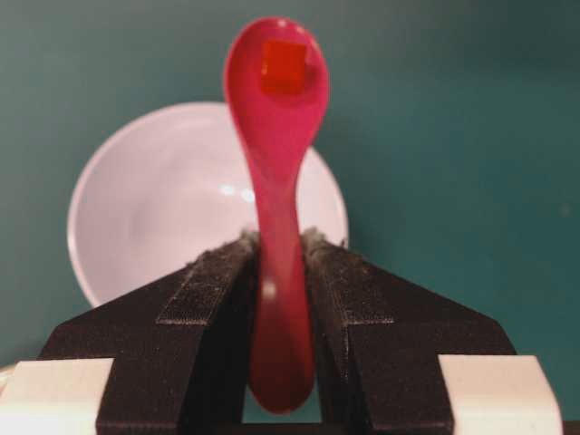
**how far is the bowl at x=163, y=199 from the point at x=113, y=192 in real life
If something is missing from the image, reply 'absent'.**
about 3.9 centimeters

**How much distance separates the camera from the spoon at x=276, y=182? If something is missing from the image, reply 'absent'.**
about 16.9 centimeters

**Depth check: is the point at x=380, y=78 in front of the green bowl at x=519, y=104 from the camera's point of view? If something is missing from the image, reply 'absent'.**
absent

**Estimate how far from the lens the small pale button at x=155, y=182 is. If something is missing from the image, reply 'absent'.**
absent

